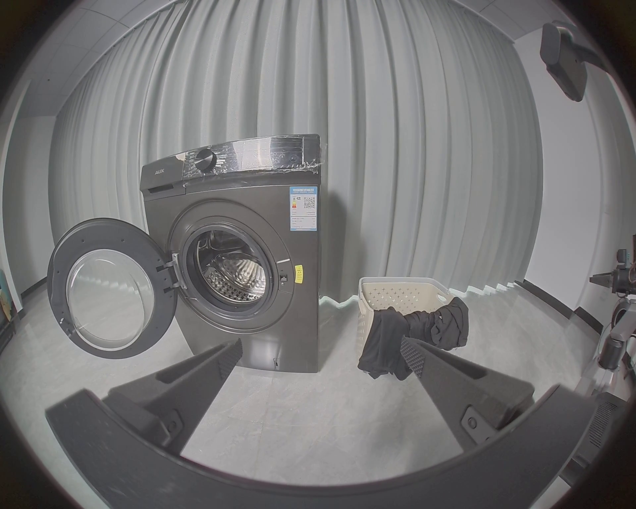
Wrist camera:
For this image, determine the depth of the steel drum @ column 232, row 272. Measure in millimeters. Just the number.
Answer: 791
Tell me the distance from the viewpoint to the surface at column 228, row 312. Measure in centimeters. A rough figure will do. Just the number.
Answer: 54
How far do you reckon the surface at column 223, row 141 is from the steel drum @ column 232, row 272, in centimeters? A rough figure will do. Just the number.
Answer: 77
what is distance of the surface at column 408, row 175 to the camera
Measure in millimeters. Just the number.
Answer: 889
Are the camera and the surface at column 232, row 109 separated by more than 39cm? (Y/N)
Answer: Y
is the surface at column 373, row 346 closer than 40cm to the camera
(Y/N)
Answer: N
